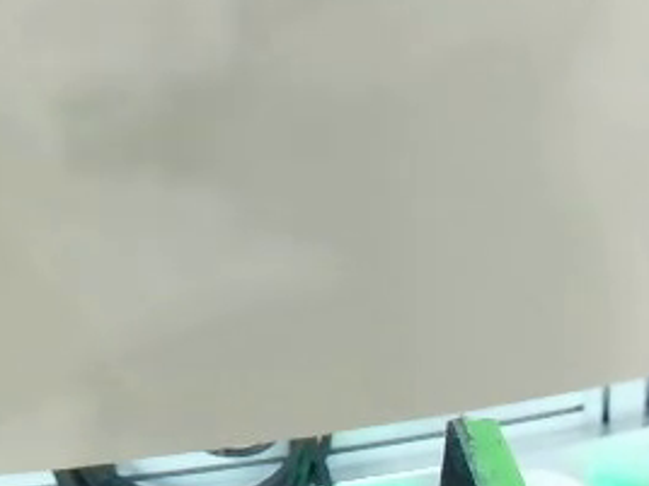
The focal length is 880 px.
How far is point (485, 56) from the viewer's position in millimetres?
301

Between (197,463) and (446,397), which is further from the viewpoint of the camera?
(197,463)

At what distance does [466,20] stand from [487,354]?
13.4 cm

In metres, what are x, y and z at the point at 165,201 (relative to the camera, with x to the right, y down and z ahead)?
(-0.058, -0.015, 0.319)

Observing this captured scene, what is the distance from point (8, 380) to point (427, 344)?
175mm

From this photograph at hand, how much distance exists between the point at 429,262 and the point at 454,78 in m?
0.07

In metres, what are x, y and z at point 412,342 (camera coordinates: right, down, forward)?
(0.036, 0.039, 0.348)

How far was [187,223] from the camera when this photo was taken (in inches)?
12.73

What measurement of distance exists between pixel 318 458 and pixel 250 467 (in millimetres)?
45

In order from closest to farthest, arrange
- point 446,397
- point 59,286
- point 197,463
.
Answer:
point 59,286, point 446,397, point 197,463

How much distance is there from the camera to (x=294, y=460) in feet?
1.79

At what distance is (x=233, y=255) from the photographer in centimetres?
32.9

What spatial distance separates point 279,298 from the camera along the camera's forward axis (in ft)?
1.11

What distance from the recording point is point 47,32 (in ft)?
0.95

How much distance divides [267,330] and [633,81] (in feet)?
0.56

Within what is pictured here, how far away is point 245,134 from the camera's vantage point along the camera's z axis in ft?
1.02

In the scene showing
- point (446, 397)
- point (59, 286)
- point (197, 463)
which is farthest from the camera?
point (197, 463)

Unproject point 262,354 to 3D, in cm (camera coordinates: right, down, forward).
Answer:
(-2.4, 4.4, 34.8)

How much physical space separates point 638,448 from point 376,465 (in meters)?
0.18

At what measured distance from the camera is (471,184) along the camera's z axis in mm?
321

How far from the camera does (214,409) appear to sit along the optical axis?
0.36 metres

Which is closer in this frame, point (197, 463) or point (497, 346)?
point (497, 346)
